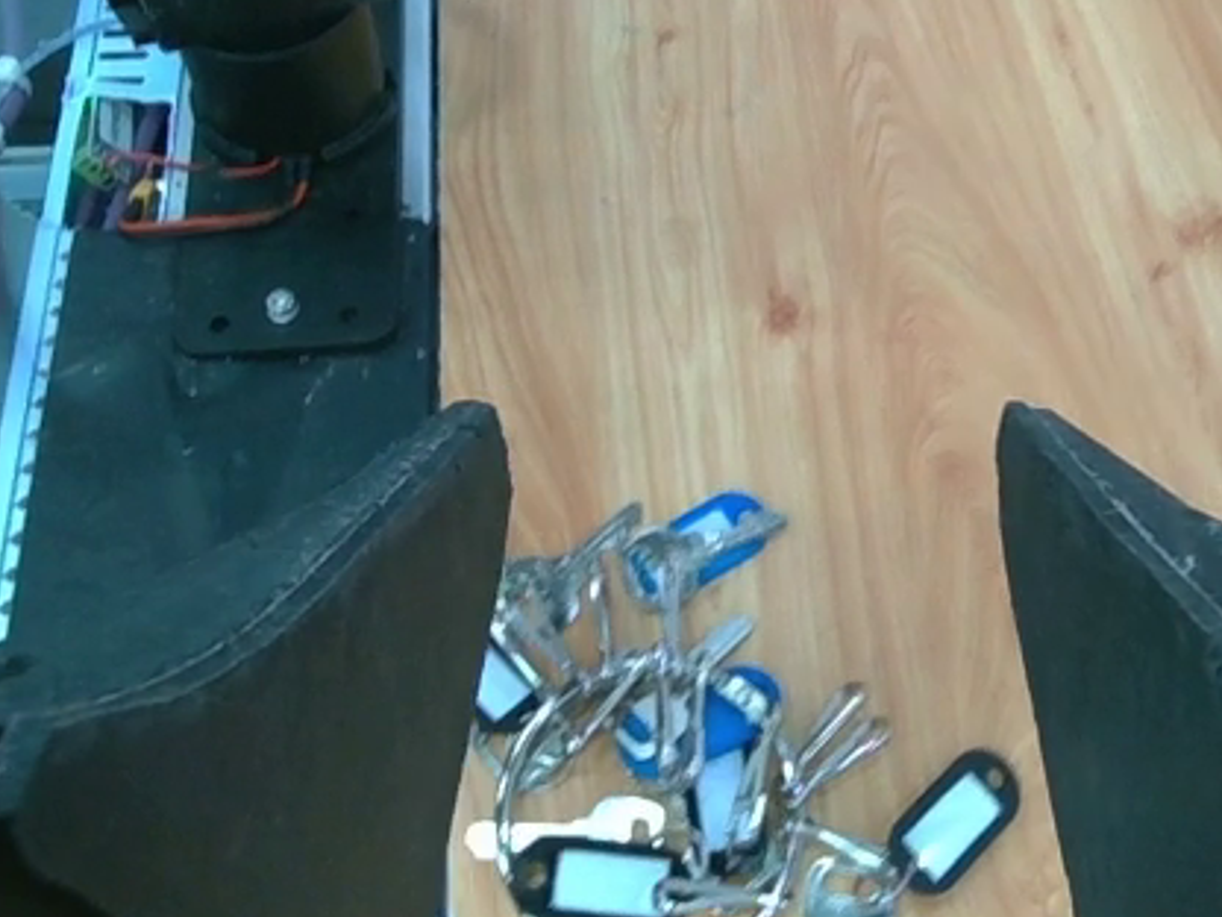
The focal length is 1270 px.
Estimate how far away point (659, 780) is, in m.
0.347
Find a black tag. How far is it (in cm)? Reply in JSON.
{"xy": [962, 812], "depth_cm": 34.9}
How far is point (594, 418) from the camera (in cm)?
40.9
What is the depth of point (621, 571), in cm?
38.3
